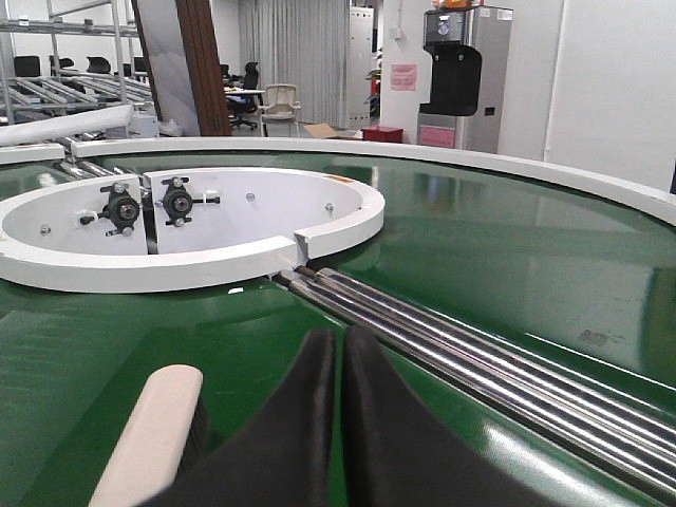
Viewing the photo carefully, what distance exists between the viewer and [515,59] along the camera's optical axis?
133.82 inches

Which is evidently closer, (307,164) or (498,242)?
(498,242)

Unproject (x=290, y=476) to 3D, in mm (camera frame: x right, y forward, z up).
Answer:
(-6, 64, -29)

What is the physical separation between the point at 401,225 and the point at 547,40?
2890 millimetres

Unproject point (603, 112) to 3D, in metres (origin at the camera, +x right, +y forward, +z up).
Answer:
(1.572, 3.119, 0.744)

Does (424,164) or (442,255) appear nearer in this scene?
(442,255)

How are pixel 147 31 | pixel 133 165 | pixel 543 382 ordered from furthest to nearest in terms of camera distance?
pixel 147 31 > pixel 133 165 > pixel 543 382

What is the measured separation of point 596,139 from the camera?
125.72 inches

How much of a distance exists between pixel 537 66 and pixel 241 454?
366.1 centimetres

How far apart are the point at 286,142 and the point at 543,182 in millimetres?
788

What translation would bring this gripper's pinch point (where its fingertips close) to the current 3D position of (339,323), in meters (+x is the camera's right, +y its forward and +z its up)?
(0.002, 0.427, -0.060)

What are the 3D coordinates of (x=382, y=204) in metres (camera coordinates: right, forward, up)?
(0.075, 0.862, 0.056)

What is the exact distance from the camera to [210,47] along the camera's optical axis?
77.67 inches

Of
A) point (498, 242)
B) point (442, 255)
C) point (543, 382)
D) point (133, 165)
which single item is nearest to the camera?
point (543, 382)

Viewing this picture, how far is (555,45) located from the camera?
322.2 cm

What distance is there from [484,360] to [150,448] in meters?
0.306

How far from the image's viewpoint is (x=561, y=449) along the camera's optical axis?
14.68 inches

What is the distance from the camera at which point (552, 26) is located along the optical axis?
3203 millimetres

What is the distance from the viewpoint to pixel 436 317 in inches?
22.20

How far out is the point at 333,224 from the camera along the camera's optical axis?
749 mm

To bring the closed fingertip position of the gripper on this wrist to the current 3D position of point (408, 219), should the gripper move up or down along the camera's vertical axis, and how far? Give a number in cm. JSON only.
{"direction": "up", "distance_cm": 6.4}

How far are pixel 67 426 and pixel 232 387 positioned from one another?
0.123m

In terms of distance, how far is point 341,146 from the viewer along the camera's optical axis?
1627 millimetres

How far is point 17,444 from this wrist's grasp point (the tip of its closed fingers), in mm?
354

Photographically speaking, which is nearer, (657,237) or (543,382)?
(543,382)

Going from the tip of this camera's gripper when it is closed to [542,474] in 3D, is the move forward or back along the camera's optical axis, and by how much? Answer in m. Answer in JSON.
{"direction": "forward", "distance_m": 0.230}

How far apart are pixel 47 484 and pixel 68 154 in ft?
4.237
